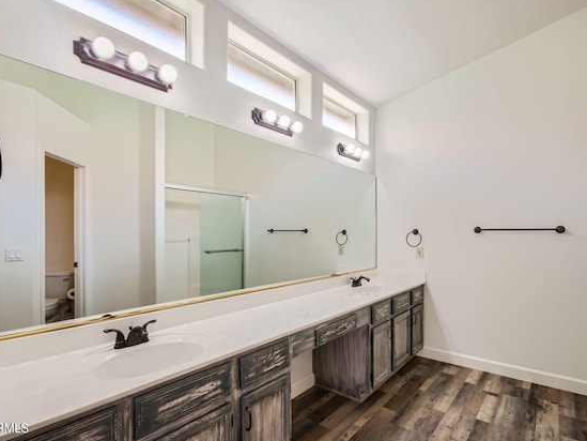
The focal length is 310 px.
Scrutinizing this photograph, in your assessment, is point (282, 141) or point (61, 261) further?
point (282, 141)

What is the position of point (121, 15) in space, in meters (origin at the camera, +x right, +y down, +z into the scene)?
(-0.84, -1.00, 1.52)

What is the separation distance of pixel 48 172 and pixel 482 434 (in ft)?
9.23

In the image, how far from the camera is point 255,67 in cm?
220

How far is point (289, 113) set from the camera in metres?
2.36

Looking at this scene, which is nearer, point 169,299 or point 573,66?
point 169,299

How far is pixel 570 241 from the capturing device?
2437 mm

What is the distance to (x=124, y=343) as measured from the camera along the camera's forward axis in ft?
4.38

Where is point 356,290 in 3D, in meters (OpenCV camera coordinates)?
(0.54, 0.60, 2.67)

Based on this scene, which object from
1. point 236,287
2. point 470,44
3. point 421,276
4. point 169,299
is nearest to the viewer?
point 169,299

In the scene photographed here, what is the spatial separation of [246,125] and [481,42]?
213cm

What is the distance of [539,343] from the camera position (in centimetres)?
255

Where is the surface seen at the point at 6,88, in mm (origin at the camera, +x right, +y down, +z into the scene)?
(-1135, -523, 1237)

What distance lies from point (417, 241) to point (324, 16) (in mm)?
2176

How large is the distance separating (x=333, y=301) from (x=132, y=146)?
163 centimetres

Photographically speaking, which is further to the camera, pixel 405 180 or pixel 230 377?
pixel 405 180

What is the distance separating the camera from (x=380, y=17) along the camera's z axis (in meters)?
2.11

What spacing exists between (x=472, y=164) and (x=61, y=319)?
3.20m

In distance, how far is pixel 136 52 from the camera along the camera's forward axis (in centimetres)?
145

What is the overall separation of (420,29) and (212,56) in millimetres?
1542

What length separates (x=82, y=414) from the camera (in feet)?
2.90

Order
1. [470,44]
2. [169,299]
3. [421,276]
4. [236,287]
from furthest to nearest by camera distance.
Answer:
[421,276] → [470,44] → [236,287] → [169,299]

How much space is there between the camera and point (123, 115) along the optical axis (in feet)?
5.27
